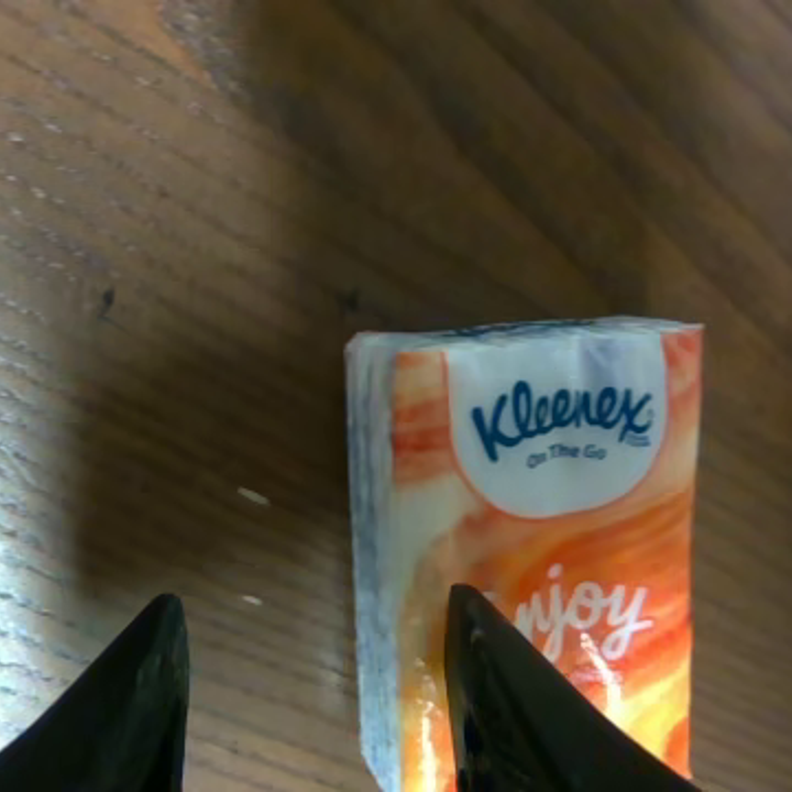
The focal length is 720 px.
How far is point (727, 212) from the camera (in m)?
0.134
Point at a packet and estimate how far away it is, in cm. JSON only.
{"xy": [524, 421], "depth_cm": 9.7}
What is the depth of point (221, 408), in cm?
11.3
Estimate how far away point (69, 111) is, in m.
0.102
